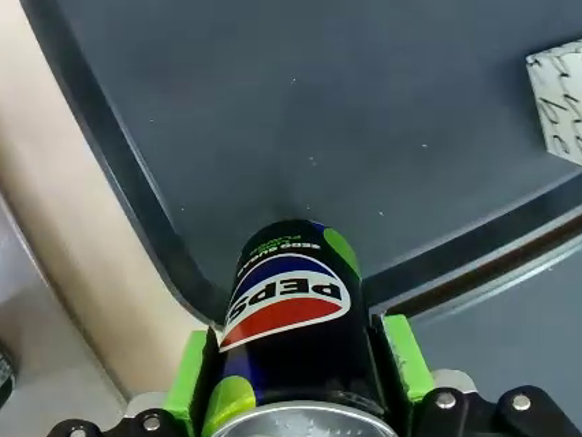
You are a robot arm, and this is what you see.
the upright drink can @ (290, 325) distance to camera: 13.5 cm
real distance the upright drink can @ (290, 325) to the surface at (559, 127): 16.4 cm
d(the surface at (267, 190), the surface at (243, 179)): 1.2 cm
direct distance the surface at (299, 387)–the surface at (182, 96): 15.1 cm
